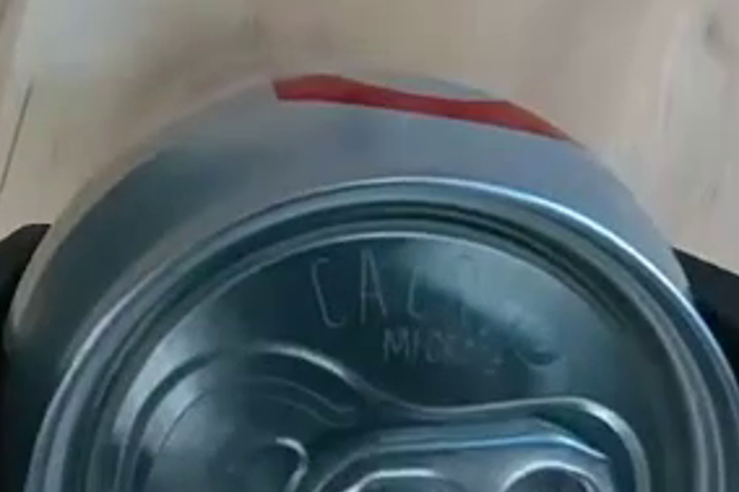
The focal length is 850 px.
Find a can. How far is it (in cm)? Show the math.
Location: (373, 389)
Opposite edges: (5, 336), (708, 333)
Size in the image = √((708 − 5)² + (336 − 333)²) = 703 px
Real size ≈ 6.3 cm
Depth = focal length × real size / size in the image = 850 × 6.3 / 703 = 7.6 cm
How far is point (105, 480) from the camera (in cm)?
7.2
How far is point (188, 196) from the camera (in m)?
0.07
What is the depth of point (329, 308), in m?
0.07
